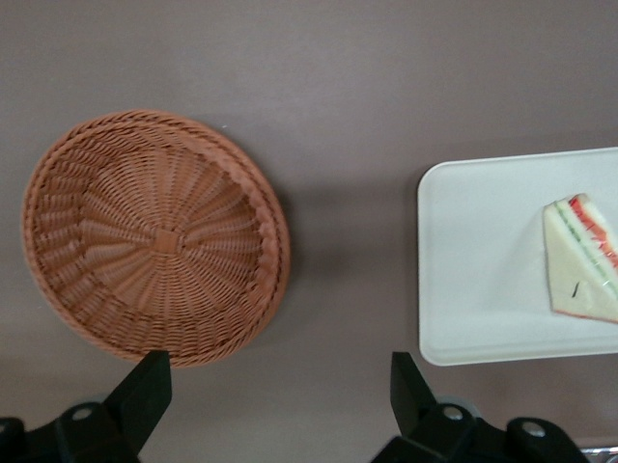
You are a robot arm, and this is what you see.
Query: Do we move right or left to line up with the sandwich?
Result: right
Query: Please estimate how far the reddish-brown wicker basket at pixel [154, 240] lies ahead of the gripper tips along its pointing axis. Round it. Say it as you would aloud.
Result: twenty-nine centimetres
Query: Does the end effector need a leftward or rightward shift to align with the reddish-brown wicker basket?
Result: left
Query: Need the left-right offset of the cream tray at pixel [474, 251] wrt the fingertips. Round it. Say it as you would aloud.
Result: right by twenty-one centimetres
